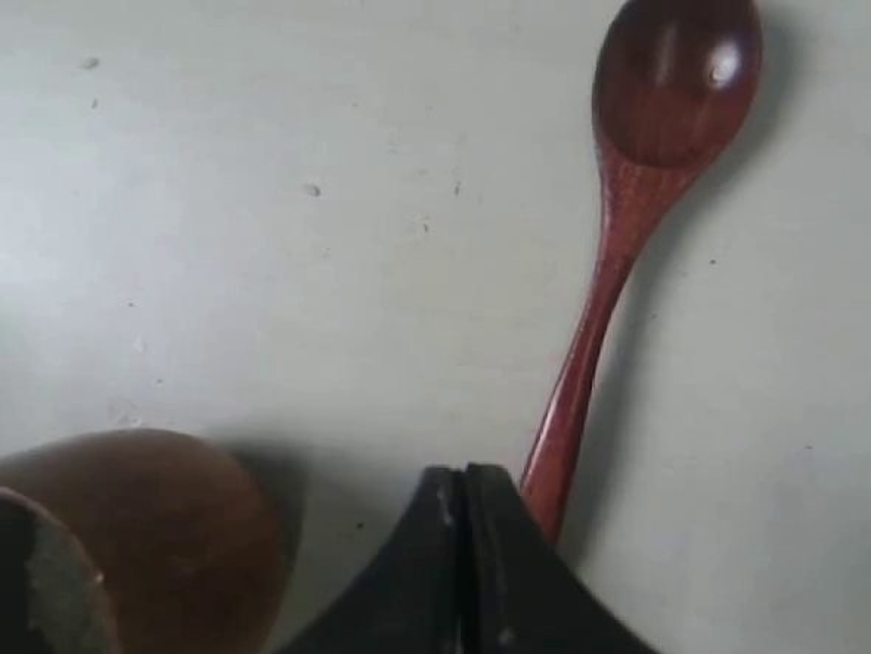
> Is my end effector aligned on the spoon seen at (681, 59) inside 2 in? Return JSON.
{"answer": false}
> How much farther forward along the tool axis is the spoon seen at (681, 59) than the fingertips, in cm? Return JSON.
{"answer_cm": 9.0}
